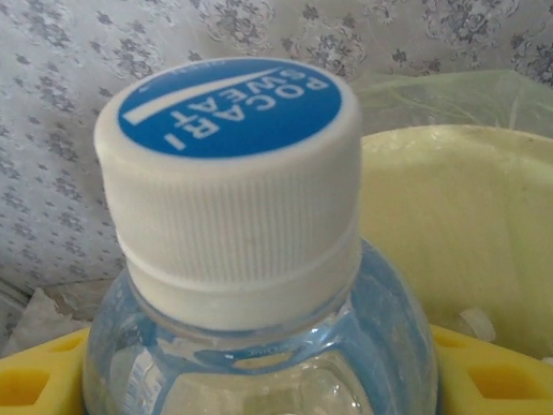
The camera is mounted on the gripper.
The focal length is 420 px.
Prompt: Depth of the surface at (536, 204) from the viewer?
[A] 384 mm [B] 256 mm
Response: B

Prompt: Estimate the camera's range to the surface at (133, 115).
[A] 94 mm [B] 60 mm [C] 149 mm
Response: B

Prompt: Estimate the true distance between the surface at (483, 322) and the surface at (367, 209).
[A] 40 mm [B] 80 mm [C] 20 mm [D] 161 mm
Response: D

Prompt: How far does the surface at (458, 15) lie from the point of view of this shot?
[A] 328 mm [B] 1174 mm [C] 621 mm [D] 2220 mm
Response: A

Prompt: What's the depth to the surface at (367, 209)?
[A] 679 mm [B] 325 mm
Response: B

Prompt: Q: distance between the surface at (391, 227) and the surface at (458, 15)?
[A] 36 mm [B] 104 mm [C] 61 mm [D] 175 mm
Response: D

